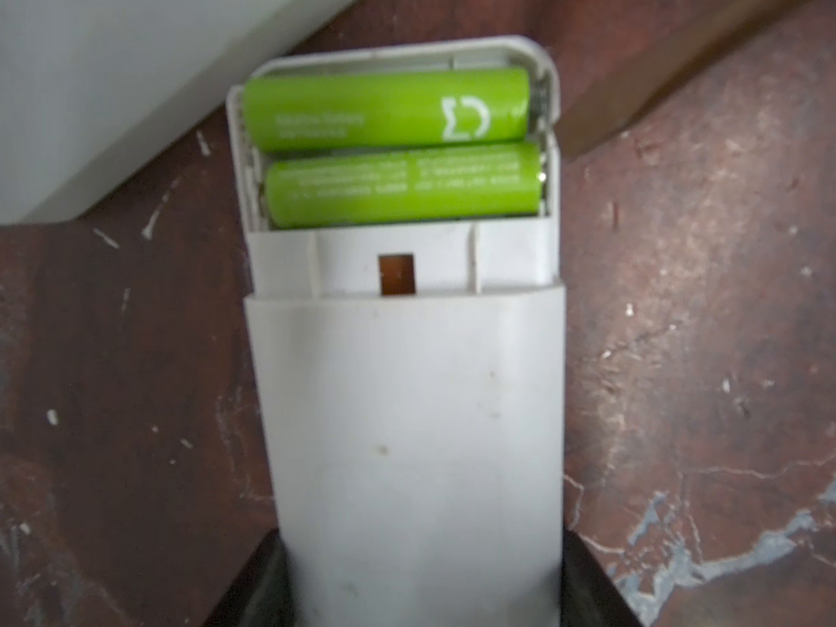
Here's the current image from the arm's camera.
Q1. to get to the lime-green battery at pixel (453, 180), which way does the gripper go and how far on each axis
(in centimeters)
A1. 0.4 right / 7.2 up / 0.8 forward

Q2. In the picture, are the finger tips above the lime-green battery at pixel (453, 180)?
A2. no

